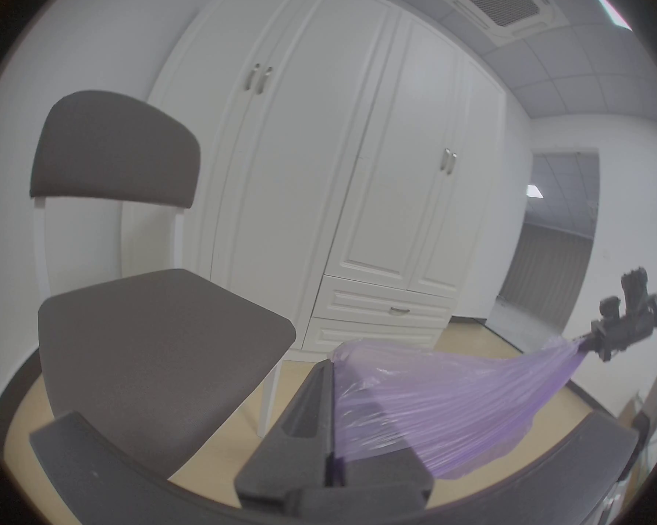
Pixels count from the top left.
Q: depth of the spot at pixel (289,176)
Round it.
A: 0.58 meters.
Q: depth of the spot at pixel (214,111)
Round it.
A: 0.46 meters.
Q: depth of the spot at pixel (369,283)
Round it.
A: 0.76 meters.
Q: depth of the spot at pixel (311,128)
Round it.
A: 0.55 meters.
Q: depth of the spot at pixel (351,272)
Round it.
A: 0.73 meters.
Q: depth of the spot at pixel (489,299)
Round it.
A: 1.90 meters.
